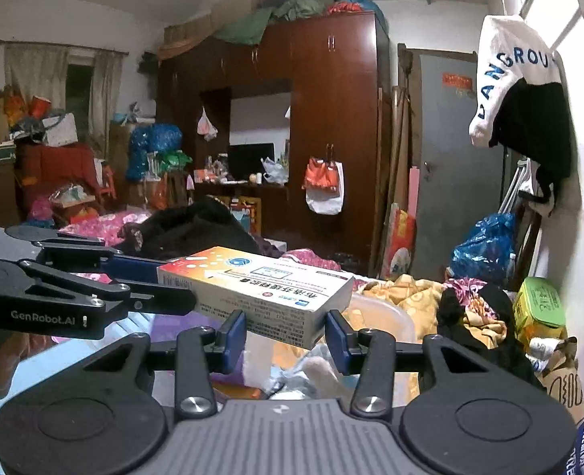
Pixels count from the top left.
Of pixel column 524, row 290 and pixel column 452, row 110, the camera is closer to pixel column 524, row 290.
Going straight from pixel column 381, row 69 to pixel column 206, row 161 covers 2.05 m.
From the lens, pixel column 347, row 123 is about 2.24 m away.
